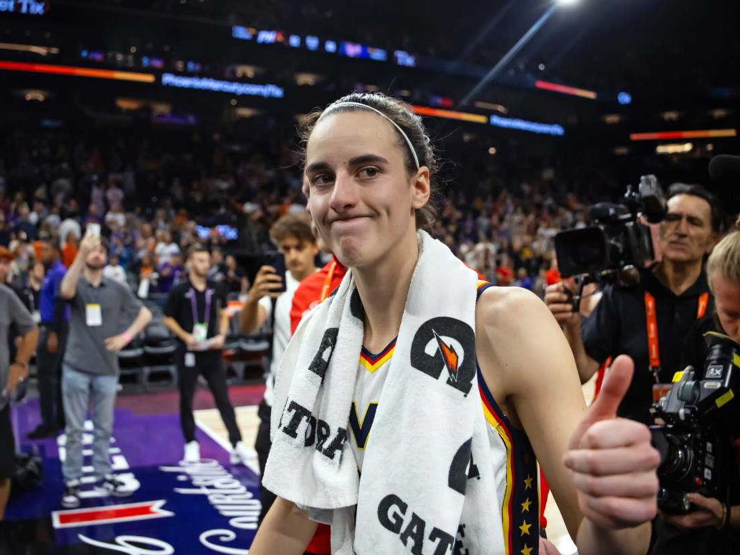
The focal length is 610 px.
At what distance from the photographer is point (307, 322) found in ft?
5.73

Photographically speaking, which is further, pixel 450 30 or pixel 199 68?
pixel 450 30

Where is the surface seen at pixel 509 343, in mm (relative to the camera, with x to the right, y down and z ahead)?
(291, 137, 1275)

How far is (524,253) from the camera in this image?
1461 cm

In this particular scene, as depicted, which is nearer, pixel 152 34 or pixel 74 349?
pixel 74 349

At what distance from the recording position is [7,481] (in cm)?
408

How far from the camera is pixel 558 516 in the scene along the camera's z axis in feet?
13.9

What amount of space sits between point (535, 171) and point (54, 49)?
16643 mm

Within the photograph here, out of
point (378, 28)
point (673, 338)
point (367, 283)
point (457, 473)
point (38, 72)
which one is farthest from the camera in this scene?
point (378, 28)

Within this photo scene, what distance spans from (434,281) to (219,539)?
3.10m

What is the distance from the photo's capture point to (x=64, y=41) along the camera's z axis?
675 inches

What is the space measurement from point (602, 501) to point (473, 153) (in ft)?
75.9

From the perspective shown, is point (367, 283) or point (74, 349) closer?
point (367, 283)

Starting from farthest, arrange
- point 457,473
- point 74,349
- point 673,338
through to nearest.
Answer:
1. point 74,349
2. point 673,338
3. point 457,473

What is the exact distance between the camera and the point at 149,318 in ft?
17.5

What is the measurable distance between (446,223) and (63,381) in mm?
13885

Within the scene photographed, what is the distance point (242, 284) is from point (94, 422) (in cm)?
619

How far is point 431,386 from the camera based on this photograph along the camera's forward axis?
1295 mm

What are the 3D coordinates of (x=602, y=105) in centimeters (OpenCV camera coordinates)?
(966, -716, 2540)

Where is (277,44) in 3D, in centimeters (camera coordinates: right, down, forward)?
(-294, -741, 1943)

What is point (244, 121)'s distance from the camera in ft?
62.4

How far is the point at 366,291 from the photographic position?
1538 mm

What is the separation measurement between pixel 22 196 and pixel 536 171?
17576 millimetres
